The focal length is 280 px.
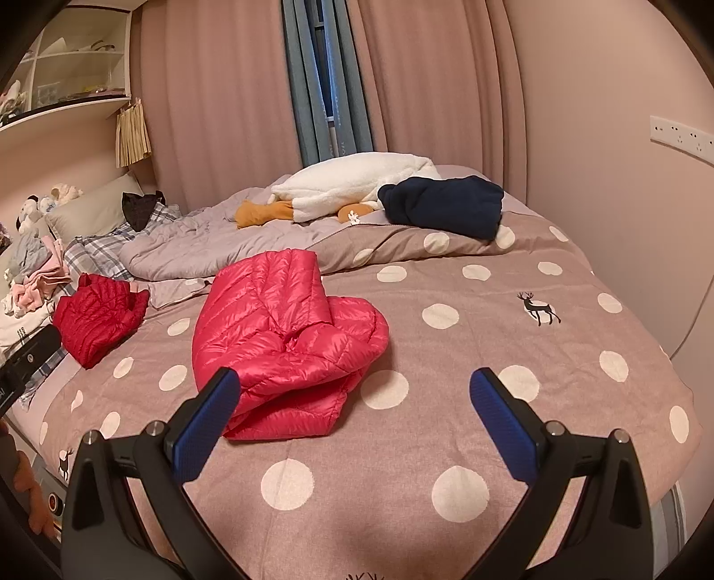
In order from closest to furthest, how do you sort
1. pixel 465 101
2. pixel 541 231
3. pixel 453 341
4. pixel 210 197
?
pixel 453 341 → pixel 541 231 → pixel 465 101 → pixel 210 197

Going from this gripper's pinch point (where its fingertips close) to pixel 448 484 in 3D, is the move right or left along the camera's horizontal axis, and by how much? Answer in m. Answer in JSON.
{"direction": "right", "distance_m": 0.094}

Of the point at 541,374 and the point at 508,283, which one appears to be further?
the point at 508,283

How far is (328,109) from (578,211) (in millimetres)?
1228

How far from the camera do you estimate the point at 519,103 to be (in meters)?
0.925

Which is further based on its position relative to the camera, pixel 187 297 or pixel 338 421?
pixel 187 297

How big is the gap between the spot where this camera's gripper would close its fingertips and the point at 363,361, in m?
0.165

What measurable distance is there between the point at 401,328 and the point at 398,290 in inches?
4.24

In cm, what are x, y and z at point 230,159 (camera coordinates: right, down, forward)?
(-67.8, -72.4, 124.3)

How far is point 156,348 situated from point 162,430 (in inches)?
22.10

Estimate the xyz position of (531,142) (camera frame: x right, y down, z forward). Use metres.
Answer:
(0.878, -0.751, 1.011)

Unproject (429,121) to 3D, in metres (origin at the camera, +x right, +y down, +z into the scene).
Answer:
(0.339, -0.798, 1.060)

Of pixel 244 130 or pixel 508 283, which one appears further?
pixel 244 130

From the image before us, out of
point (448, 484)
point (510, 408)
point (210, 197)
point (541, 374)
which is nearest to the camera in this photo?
point (510, 408)

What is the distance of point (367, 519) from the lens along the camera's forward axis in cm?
20.2

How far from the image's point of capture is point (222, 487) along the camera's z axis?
0.234 meters

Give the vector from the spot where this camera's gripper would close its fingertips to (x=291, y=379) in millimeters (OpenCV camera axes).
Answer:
(-64, 49, 125)

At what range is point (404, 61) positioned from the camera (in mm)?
903

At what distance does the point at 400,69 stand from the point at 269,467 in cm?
142.4

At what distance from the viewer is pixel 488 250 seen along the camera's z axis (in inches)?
22.54

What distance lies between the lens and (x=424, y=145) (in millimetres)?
1129

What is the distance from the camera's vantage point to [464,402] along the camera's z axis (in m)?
0.299

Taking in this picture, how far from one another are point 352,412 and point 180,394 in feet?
0.956

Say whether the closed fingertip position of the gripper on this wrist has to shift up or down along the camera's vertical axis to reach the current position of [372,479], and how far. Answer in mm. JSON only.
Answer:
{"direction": "down", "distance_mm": 162}

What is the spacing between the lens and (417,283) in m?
0.539

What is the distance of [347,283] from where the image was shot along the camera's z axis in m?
0.576

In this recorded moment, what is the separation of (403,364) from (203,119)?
156.8 cm
